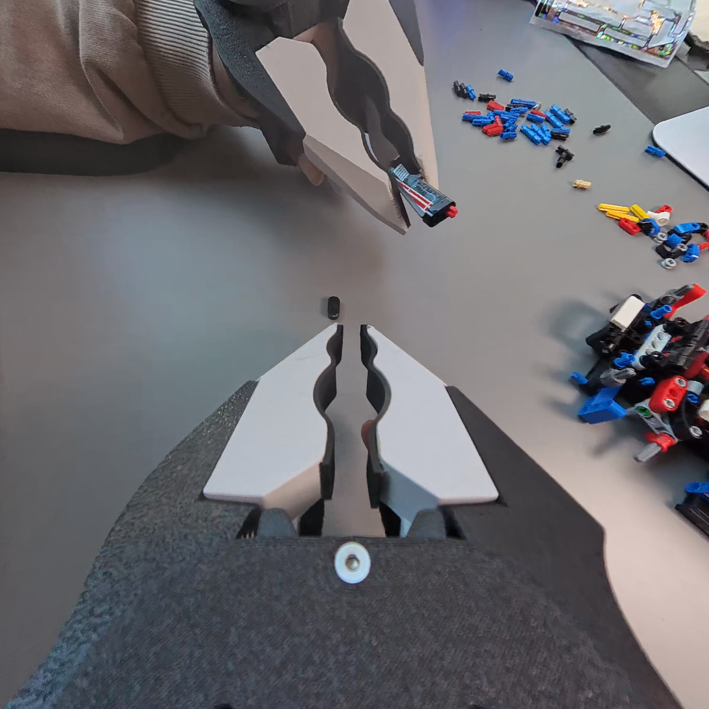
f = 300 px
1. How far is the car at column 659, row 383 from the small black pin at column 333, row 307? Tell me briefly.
Around 19.0 centimetres.
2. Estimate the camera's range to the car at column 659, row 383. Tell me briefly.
Looks like 16.5 centimetres.
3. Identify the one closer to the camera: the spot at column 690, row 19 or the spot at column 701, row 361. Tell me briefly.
The spot at column 701, row 361 is the nearer one.
